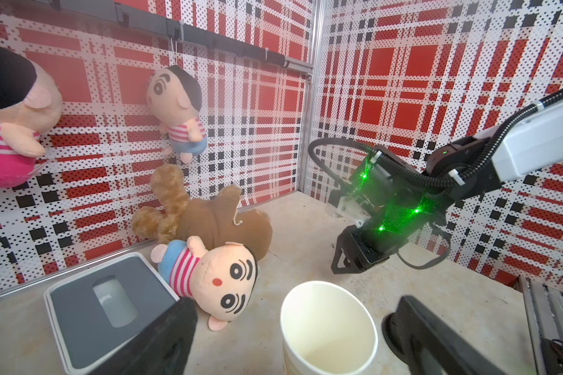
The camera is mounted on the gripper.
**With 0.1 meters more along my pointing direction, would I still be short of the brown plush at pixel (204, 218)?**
yes

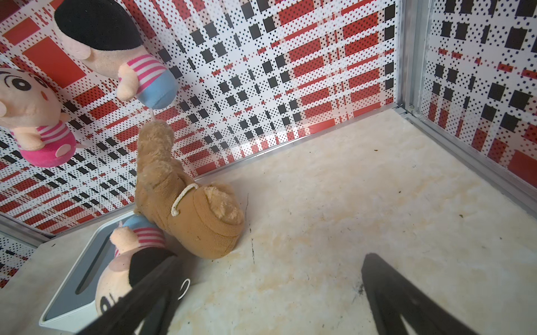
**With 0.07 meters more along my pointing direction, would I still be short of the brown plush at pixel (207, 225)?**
yes

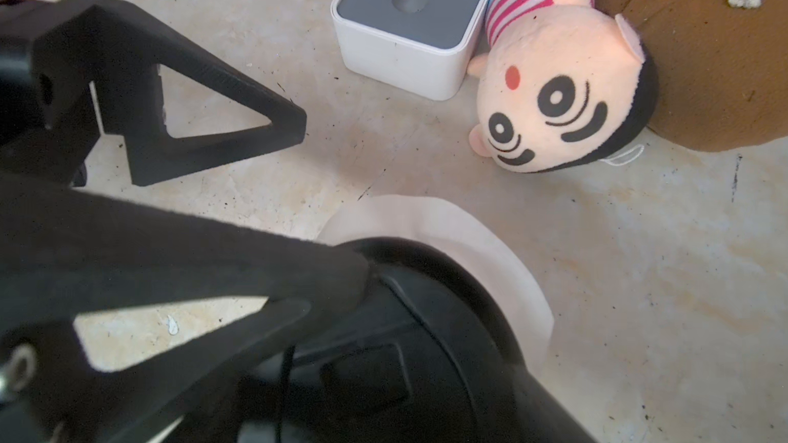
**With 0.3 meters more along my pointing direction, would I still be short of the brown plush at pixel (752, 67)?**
no

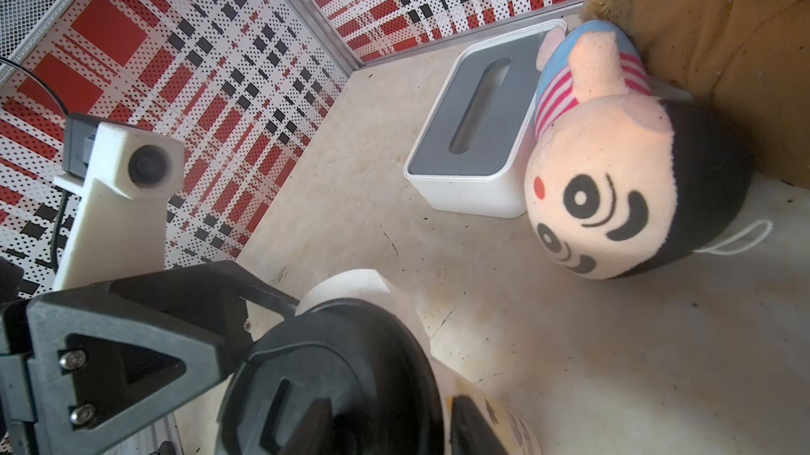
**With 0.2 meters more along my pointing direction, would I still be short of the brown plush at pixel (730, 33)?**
no

